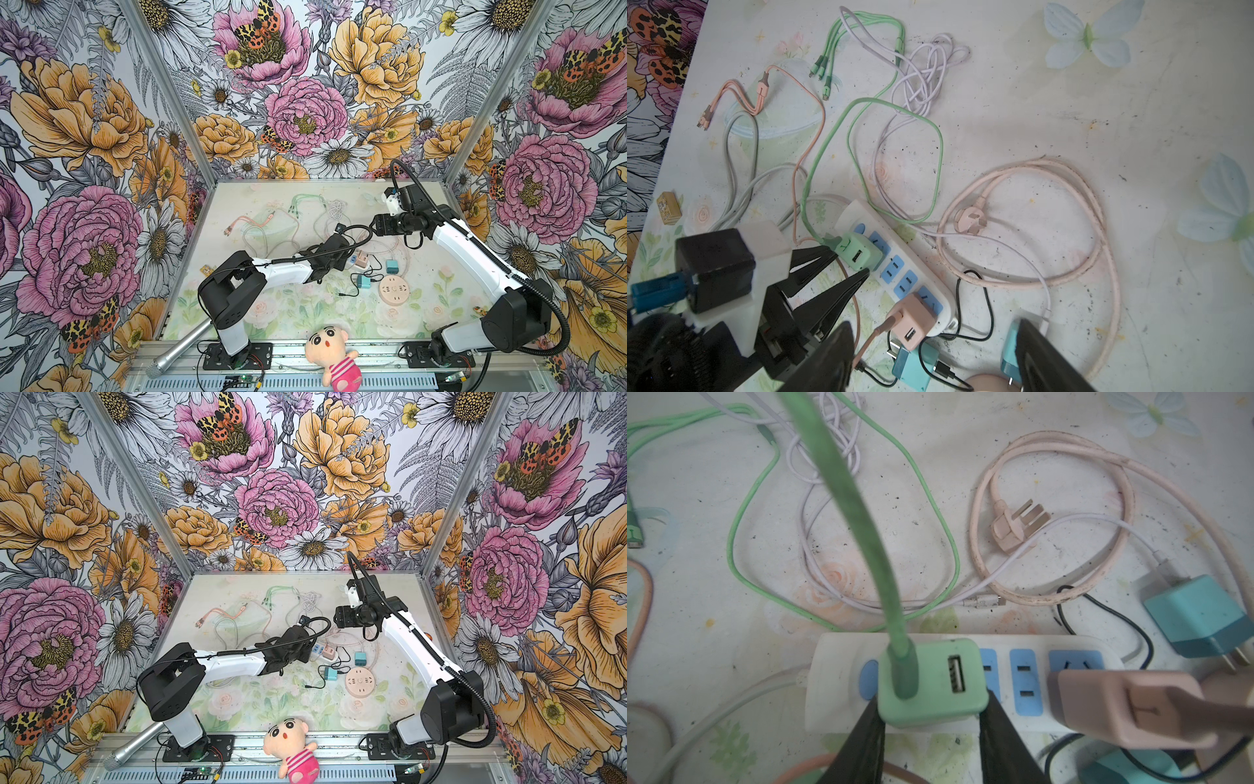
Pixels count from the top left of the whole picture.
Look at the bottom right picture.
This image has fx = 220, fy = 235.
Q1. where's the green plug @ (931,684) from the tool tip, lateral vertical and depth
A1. 0 mm right, 20 mm up, 5 mm back

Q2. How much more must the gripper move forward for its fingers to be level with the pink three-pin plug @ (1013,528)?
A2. ~102 mm

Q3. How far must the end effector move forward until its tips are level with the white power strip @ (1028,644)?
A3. ~42 mm

